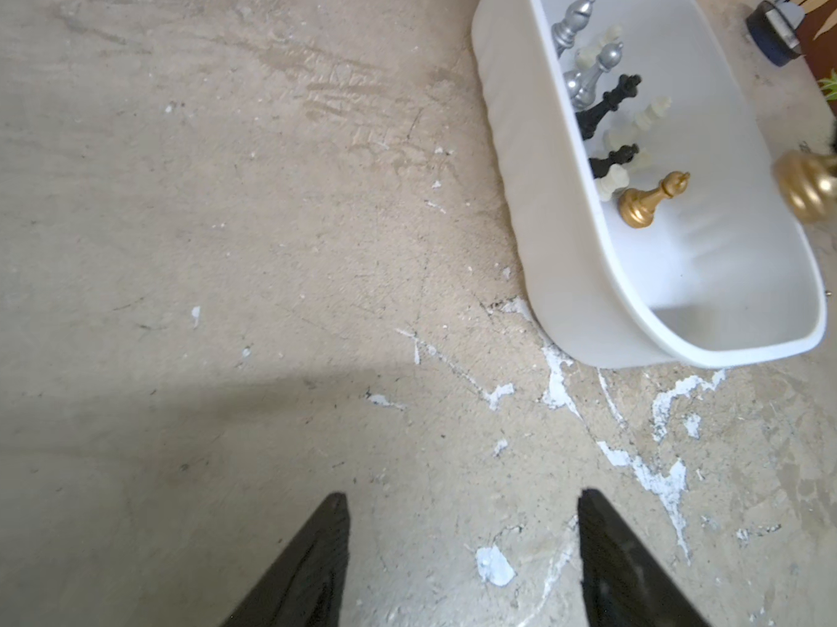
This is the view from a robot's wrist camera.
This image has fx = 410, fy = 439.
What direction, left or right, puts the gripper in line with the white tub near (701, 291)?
Right

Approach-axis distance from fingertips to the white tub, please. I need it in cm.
Roughly 17.2 cm

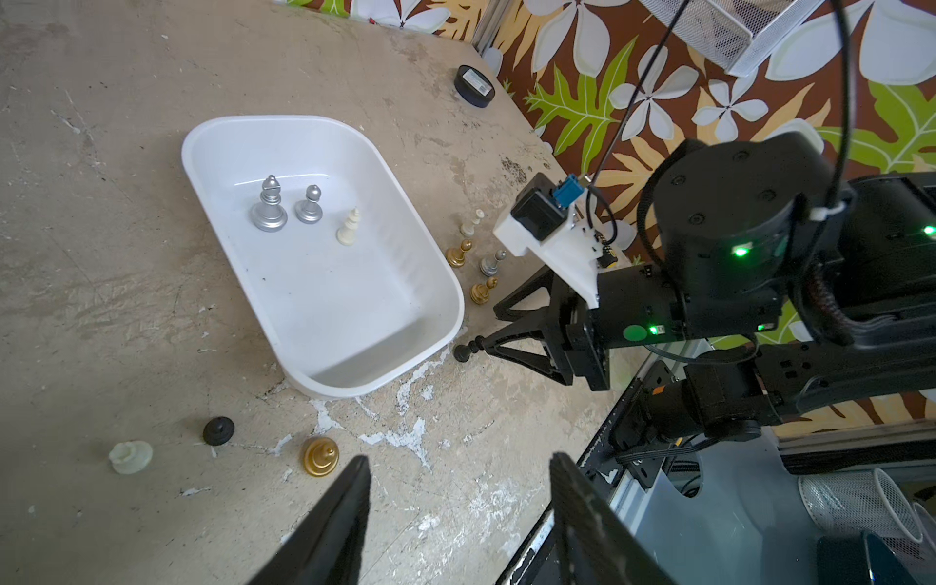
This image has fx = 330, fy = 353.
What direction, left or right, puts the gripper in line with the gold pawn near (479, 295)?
Right

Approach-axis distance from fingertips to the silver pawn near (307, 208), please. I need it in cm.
Roughly 26.6 cm

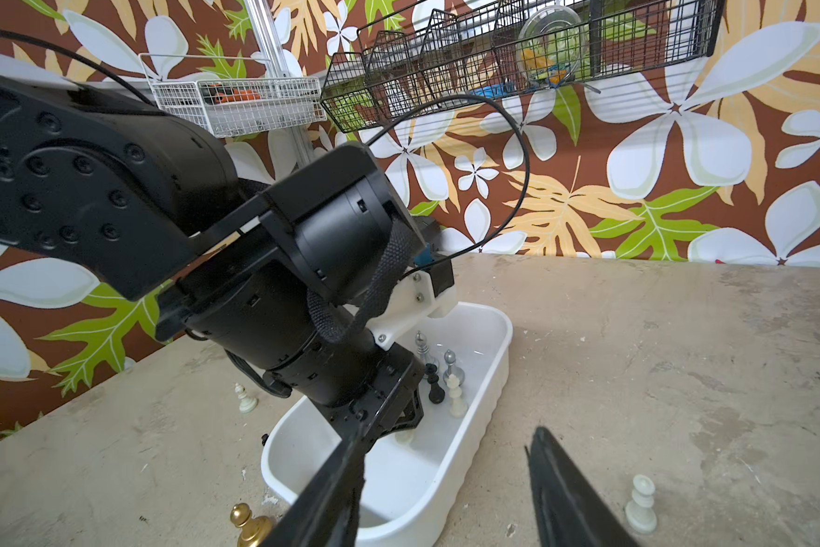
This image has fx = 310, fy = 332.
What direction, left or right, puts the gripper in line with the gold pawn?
Left

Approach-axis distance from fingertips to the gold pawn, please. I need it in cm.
Roughly 7.6 cm

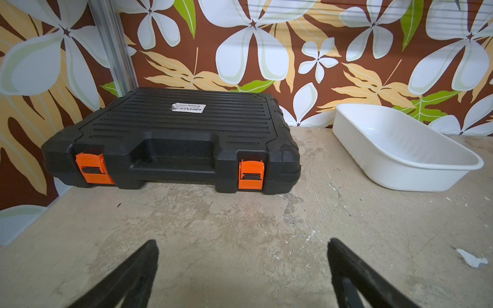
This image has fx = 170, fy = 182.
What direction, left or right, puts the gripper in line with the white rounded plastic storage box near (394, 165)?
Right

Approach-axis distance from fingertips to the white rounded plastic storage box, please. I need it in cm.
Roughly 16.8 cm

